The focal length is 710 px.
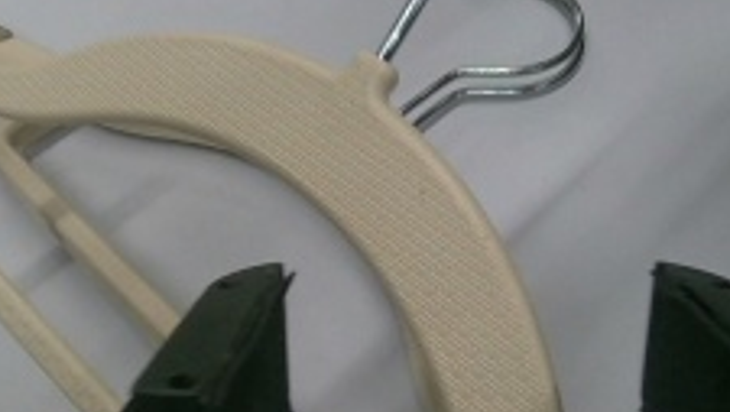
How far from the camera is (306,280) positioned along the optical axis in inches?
6.68

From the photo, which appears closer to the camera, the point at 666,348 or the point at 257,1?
the point at 666,348

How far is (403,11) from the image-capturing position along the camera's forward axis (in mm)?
212

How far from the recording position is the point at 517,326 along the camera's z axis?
0.334ft

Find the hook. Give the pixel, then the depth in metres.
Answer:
[575,40], 0.207 metres

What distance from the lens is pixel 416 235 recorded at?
105 millimetres

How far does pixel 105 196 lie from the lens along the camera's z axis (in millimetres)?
188

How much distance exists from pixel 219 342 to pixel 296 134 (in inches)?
1.74

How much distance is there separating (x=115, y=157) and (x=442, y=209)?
0.12m

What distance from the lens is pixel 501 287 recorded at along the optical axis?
10.2cm

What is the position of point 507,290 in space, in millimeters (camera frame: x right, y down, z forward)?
(21, 12, 102)

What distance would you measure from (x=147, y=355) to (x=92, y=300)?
22mm

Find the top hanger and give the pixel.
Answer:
(358, 131)

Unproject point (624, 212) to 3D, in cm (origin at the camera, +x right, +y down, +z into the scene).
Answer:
(6.5, 0.2, 17.5)

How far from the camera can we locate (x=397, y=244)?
107 mm

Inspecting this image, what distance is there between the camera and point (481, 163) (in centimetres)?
18.6

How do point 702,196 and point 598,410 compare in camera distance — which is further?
point 702,196

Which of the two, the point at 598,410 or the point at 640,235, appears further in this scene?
the point at 640,235

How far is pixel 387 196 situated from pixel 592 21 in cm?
13.5
